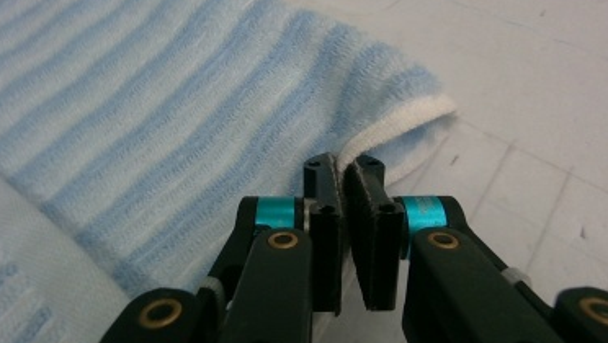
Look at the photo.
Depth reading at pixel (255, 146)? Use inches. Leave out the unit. 4.9
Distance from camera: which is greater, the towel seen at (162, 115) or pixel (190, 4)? pixel (190, 4)
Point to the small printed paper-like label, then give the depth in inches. Not in frame
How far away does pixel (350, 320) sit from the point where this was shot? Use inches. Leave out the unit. 3.8
